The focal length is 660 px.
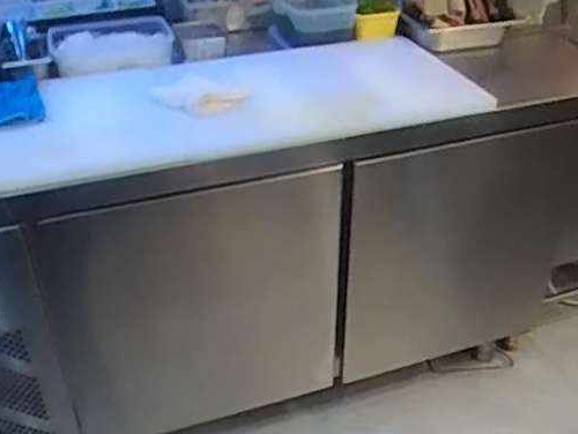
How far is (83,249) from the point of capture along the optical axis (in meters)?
1.54

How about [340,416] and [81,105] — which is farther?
[340,416]

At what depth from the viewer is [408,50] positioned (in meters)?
1.41

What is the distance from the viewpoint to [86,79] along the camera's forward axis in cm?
137.2

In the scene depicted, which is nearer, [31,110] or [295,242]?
[31,110]

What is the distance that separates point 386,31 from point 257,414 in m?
0.98

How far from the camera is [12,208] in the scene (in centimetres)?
118.5

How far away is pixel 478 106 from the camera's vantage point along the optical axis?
4.397 feet

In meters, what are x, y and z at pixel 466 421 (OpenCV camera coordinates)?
(0.440, 0.509, 1.638)

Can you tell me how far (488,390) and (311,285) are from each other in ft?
1.76

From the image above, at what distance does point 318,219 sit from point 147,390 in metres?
0.57

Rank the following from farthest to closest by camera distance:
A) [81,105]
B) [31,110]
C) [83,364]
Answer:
[83,364] → [81,105] → [31,110]

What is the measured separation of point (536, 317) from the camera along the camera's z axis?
2077 mm

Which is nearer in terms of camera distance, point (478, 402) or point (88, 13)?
point (88, 13)

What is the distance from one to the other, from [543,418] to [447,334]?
1.036 ft

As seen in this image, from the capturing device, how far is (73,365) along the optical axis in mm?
1465

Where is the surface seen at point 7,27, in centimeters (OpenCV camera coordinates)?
(-62.3, -42.0, 146.9)

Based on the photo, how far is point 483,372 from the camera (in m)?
1.74

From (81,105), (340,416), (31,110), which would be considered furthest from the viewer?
(340,416)

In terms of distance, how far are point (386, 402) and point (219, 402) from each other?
42.1 centimetres

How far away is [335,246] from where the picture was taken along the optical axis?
1.53 m

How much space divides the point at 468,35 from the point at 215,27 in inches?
22.92

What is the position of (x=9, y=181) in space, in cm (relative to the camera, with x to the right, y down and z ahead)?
(-52.8, -6.7, 124.8)
